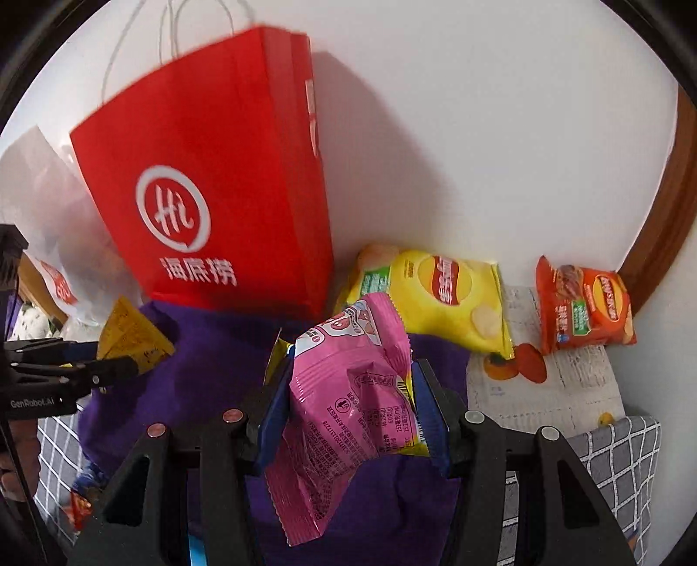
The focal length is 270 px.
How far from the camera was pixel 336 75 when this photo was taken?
17.5 cm

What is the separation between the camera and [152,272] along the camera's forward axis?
0.233 m

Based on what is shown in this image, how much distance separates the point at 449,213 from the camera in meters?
0.268

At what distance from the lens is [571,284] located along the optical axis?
25.1 centimetres

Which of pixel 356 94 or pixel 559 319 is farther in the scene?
pixel 559 319

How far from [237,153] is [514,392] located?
0.307 meters

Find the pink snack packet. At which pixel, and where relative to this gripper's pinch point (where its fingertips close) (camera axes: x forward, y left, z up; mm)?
(348, 400), offset (-35, 3, -2)

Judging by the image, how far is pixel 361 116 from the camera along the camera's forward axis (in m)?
0.204

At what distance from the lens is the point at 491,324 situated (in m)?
0.244

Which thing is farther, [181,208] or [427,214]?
[427,214]

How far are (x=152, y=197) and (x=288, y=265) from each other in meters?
0.134

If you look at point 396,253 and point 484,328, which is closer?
point 484,328

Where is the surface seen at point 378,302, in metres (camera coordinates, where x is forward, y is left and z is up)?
(0.131, -0.012, -0.003)

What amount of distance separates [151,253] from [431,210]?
296 mm

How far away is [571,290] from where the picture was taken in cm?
24.7

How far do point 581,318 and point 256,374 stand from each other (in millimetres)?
365

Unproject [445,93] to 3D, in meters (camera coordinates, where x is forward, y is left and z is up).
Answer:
(0.176, -0.080, 0.180)

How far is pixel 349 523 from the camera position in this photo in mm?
145
